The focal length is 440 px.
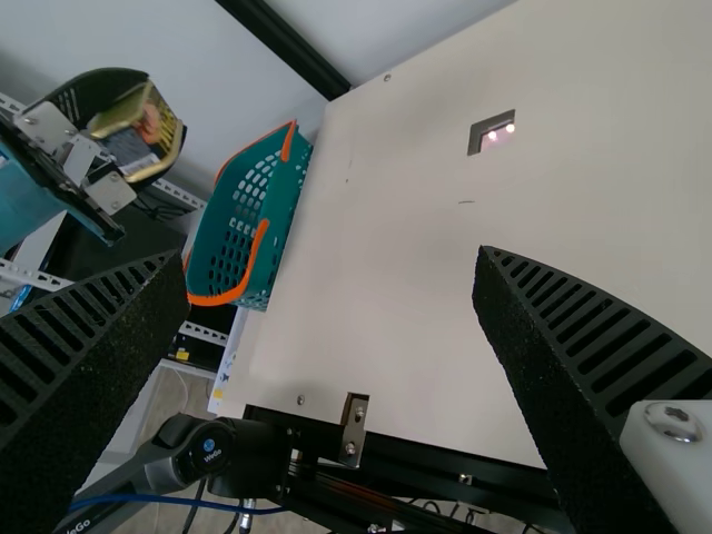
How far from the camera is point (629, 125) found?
16.73 inches

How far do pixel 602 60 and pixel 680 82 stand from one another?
3.65 inches

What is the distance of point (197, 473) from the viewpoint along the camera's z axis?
1.545ft

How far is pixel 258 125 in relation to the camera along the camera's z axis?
1.104 m

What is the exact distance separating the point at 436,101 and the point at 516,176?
0.218 meters

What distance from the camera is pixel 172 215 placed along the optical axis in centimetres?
145.3

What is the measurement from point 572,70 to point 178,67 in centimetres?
82.6

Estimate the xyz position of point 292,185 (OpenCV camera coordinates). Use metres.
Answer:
(-0.121, -0.152, 0.818)

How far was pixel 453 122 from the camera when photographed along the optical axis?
60.4cm

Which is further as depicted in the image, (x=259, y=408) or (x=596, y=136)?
(x=259, y=408)

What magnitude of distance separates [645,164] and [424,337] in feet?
0.910

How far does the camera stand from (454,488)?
41.6 centimetres

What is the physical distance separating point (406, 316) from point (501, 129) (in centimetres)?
25.9

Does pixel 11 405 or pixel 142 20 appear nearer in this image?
pixel 11 405

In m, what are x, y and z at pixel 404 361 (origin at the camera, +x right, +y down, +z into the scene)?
(0.055, 0.109, 0.506)

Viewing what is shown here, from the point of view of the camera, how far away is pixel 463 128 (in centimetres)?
58.7

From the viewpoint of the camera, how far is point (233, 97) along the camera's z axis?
3.355 ft

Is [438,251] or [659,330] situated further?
[438,251]

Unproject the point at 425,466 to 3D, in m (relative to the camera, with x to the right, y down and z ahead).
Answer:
(0.070, 0.205, 0.445)

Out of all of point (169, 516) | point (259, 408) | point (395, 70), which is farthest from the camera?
point (169, 516)

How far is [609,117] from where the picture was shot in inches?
17.41

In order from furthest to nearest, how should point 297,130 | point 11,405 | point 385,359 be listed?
1. point 297,130
2. point 385,359
3. point 11,405

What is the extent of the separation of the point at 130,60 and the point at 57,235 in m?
0.513
